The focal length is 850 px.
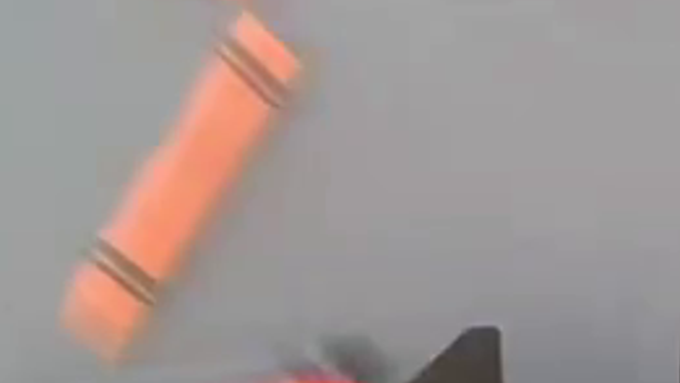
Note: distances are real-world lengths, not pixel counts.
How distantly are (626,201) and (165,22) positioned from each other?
0.425ft

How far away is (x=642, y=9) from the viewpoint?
225 mm

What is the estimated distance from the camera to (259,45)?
233mm

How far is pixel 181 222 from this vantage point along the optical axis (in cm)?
22.9

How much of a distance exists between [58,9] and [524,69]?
0.12m

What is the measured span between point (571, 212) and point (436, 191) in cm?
3.7

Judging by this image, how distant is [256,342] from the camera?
22.4 centimetres

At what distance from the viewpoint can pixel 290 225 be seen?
0.23m

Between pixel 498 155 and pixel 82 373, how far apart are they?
119 millimetres

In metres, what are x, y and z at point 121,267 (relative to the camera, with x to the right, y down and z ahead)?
(-0.054, 0.020, 0.229)

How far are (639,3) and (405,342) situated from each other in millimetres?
112

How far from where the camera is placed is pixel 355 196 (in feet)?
0.74

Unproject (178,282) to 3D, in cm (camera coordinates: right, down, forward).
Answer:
(-4.0, 2.4, 22.7)

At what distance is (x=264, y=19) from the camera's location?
23.3 cm

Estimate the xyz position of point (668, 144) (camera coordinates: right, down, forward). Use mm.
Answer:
(89, -13, 220)

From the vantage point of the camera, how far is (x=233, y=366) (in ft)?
0.73

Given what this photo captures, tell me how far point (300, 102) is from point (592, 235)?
0.277 feet

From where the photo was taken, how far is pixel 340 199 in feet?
0.74
